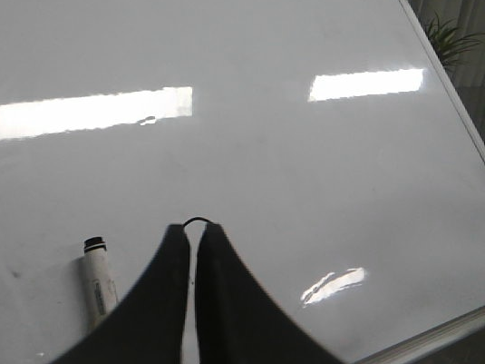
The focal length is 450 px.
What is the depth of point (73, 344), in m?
0.31
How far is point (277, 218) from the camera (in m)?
0.43
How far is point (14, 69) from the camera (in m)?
0.37
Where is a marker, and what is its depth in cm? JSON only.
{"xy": [102, 300], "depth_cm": 32.7}
